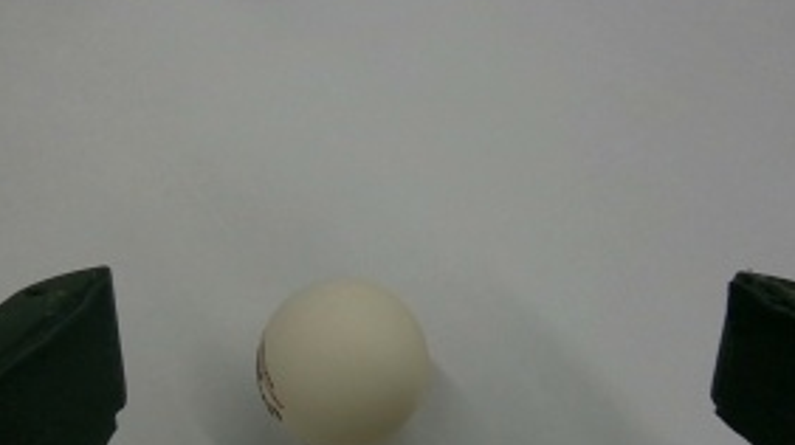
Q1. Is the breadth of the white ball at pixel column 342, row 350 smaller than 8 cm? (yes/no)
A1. Yes.

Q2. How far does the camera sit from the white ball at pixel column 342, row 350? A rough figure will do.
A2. 0.13 m.

